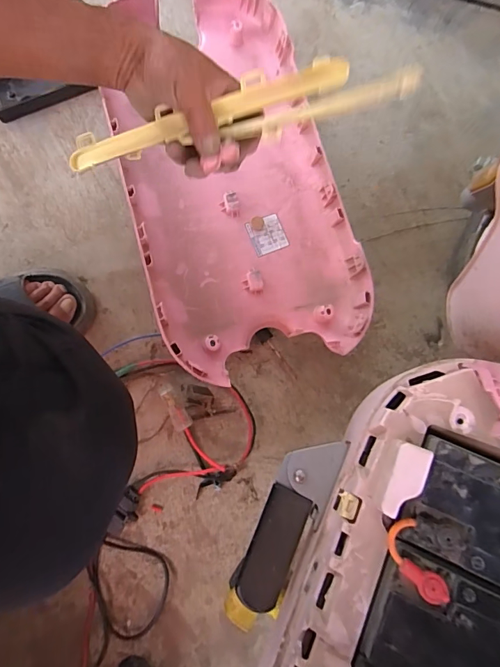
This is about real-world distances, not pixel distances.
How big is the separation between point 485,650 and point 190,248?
1.466 ft

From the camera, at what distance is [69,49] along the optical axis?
309 mm

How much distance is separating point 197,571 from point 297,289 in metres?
0.387

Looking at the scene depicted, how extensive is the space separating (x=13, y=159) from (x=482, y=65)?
0.773 metres

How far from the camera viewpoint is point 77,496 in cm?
18.7

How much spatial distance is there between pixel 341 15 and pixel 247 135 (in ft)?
1.652

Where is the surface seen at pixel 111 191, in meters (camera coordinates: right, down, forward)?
(-0.207, -0.211, 0.560)

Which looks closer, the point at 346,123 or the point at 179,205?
the point at 179,205

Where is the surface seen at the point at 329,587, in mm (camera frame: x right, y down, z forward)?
(54, 180, 313)

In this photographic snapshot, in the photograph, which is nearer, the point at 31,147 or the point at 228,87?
the point at 228,87

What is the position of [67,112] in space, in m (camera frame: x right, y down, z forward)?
(-0.283, -0.341, 0.569)

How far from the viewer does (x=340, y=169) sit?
0.624m

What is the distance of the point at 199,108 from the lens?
321mm

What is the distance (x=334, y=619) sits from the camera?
30.3cm

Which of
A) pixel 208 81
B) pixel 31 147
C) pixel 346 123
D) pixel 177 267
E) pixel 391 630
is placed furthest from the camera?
pixel 346 123

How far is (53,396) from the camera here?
0.187 m

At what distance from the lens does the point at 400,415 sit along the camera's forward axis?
32.4cm

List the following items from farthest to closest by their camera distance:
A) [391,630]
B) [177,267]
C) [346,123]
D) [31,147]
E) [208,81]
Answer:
[346,123] > [31,147] > [177,267] > [208,81] > [391,630]

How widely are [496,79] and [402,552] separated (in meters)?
0.750

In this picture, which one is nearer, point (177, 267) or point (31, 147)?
point (177, 267)

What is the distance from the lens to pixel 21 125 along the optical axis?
0.561 m

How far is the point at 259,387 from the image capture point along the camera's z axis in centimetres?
57.3

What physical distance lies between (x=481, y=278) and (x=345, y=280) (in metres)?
0.167
